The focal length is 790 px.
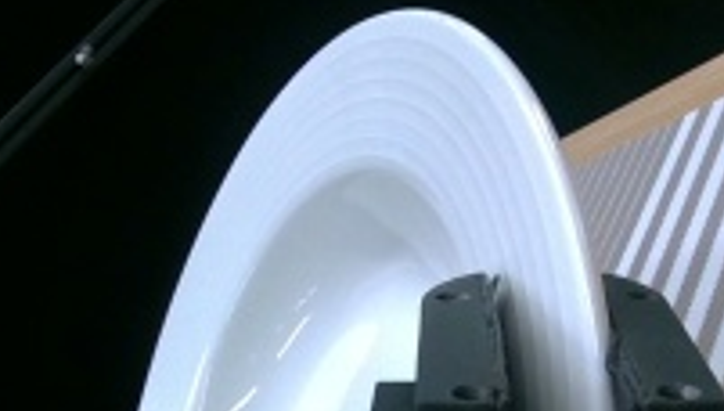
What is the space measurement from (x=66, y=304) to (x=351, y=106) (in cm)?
102.3

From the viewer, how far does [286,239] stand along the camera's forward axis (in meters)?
0.20

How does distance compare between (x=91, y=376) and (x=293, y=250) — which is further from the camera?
(x=91, y=376)

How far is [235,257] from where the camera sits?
21.9 cm

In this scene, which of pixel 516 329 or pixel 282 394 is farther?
pixel 282 394

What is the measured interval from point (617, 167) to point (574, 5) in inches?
41.41

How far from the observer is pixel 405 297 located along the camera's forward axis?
0.596 feet

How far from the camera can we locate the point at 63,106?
1.10 m

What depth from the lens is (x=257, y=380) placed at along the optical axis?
21.9 cm

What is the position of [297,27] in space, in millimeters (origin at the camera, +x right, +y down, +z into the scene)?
(-95, -276, 1290)

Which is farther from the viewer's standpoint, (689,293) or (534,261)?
(689,293)

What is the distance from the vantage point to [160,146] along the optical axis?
1174mm

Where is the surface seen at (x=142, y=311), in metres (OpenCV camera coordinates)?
(-0.305, 0.152, 1.145)

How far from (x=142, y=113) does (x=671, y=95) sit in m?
0.83

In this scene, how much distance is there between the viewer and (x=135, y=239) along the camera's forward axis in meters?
1.15

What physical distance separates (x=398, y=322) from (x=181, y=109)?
105.5 cm

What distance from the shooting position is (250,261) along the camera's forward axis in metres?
0.21

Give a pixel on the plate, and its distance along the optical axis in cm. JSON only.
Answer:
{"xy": [325, 297], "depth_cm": 20.6}
